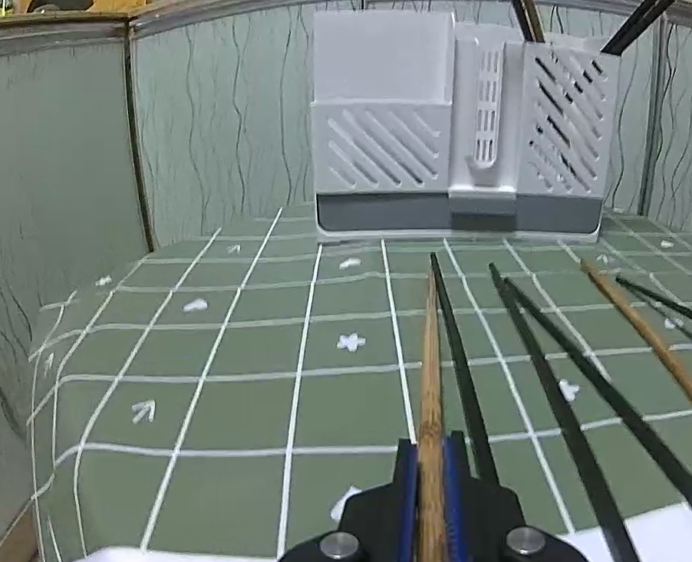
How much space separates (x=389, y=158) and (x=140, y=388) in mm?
236

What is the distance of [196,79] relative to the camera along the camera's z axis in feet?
2.477

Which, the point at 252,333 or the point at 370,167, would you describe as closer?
the point at 252,333

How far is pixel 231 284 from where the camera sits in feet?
1.044

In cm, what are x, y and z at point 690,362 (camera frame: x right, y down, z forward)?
(18.3, 3.9, 20.1)

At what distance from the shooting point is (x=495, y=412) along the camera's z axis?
18.5 centimetres

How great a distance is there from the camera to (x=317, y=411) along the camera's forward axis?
0.640 feet

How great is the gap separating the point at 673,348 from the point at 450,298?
0.135m

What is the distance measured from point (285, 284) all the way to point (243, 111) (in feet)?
1.816

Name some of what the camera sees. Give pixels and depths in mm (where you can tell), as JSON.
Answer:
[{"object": "wooden chopstick", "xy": [429, 400]}, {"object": "green checked tablecloth", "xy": [212, 385], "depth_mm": 216}]

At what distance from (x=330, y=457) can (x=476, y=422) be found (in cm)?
6.2

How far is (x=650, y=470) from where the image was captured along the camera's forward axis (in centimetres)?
14.3

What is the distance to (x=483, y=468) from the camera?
0.516 ft

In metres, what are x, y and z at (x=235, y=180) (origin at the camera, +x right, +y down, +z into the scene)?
(-0.199, -0.180, 0.817)

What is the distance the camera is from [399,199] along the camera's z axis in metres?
0.361

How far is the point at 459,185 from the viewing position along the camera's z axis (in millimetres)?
361

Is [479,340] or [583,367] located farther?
[479,340]

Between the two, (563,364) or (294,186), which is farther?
(294,186)
